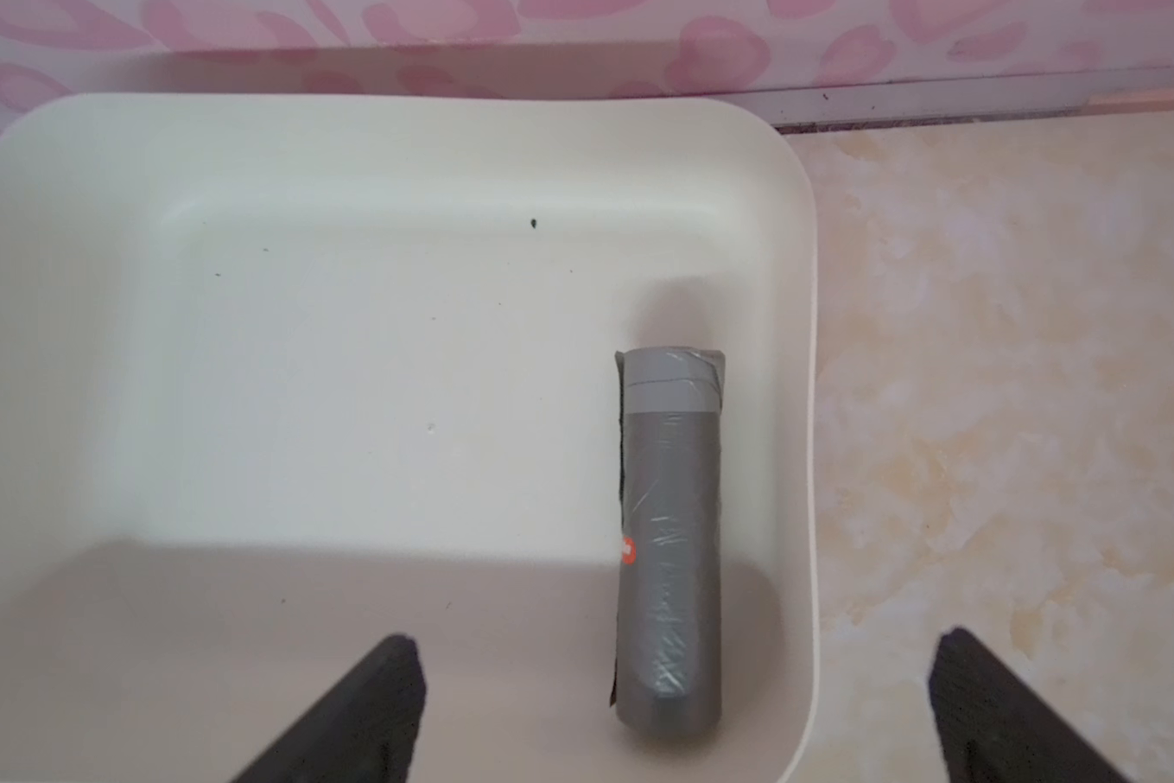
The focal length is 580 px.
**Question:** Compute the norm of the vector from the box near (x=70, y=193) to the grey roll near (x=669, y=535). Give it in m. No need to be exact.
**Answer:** Around 0.31 metres.

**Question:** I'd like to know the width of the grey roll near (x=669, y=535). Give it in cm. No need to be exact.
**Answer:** Just about 4 centimetres.

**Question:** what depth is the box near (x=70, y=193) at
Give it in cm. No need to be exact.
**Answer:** It's roughly 26 centimetres from the lens.

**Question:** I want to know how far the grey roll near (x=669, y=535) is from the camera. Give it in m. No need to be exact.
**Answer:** That's 0.24 metres.

